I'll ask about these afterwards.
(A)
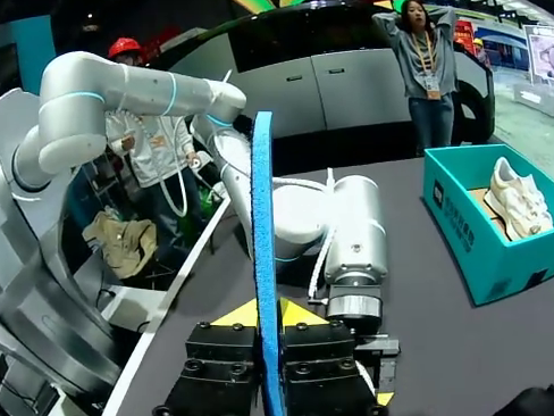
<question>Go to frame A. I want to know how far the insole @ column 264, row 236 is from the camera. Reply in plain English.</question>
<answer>I'd say 0.09 m.</answer>
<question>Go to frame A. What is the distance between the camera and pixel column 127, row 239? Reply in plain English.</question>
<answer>It's roughly 1.66 m from the lens.</answer>
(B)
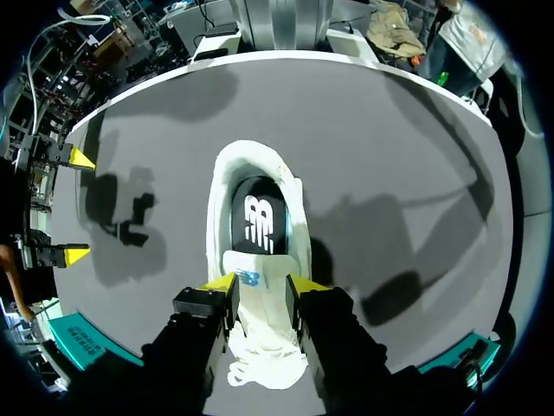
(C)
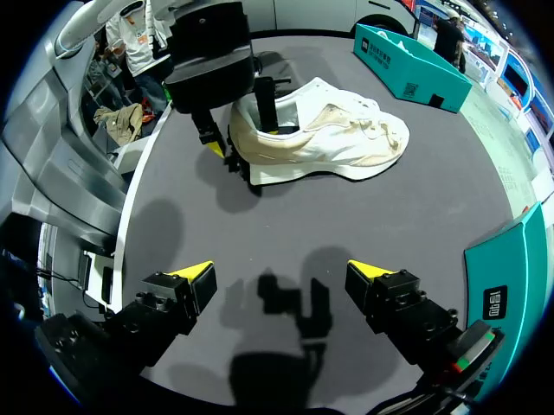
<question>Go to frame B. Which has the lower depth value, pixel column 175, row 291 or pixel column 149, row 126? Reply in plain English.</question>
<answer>Pixel column 175, row 291 is closer.</answer>
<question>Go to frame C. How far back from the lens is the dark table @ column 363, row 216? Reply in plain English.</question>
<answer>That's 0.24 m.</answer>
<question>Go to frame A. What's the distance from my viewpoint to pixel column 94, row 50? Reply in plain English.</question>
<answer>The camera is 3.38 m from pixel column 94, row 50.</answer>
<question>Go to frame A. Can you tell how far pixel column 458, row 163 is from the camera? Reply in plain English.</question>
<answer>I'd say 0.50 m.</answer>
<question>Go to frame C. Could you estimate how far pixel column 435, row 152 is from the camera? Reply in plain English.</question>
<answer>Looks like 0.28 m.</answer>
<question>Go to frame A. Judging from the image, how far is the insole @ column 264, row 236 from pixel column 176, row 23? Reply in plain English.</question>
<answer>Roughly 5.77 m in a straight line.</answer>
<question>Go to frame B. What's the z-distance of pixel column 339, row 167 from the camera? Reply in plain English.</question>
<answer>It's roughly 0.23 m from the lens.</answer>
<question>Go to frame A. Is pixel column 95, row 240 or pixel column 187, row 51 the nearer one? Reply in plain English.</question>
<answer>Closer: pixel column 95, row 240</answer>
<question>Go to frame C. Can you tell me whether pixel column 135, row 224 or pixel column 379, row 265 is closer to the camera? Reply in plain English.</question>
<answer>That's pixel column 379, row 265.</answer>
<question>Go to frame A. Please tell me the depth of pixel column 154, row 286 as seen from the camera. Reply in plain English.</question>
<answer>Pixel column 154, row 286 sits about 1.45 m away.</answer>
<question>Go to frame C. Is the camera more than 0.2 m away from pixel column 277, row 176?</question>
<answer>yes</answer>
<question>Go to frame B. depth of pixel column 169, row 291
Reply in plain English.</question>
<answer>Its depth is about 0.23 m.</answer>
